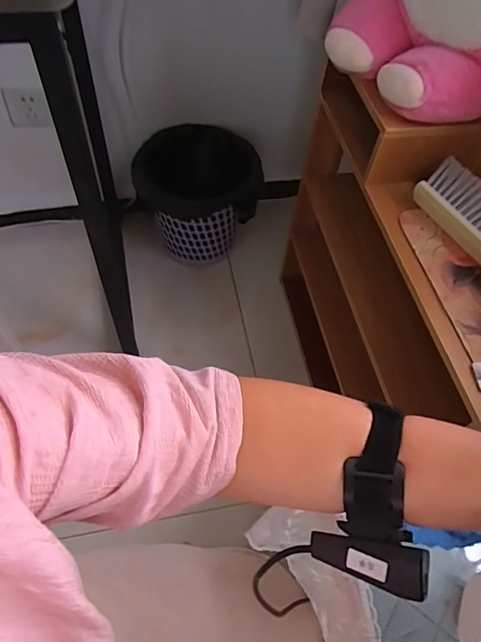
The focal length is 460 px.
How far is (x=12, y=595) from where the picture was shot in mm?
216

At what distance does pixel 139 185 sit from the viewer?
1036mm

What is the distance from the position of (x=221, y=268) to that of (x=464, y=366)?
0.775 m

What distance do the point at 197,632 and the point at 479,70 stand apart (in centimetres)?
70.5

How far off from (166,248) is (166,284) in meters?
0.109

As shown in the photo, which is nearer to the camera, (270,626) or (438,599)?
(438,599)

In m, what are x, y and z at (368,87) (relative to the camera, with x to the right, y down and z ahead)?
(0.172, -0.315, 0.617)

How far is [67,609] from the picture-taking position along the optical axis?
0.236 metres

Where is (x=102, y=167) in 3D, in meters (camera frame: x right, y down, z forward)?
(-0.302, -0.336, 1.004)

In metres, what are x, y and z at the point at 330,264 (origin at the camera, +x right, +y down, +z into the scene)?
(0.197, -0.125, 1.005)

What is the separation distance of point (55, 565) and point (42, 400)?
7.8 cm

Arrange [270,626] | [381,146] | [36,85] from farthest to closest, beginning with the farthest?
[36,85]
[381,146]
[270,626]

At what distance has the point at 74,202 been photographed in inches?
46.04

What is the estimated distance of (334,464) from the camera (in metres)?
0.281

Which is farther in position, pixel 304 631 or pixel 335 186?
pixel 335 186

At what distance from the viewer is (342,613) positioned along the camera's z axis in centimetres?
43.7

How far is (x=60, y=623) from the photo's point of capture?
0.808ft

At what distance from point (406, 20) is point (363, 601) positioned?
66.8cm

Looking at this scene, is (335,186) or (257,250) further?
(257,250)

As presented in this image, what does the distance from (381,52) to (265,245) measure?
578 millimetres

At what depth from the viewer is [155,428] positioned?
0.259 meters

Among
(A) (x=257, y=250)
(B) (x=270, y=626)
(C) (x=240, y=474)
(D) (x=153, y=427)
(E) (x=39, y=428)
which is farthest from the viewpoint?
(A) (x=257, y=250)

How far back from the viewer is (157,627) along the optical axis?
0.476 meters
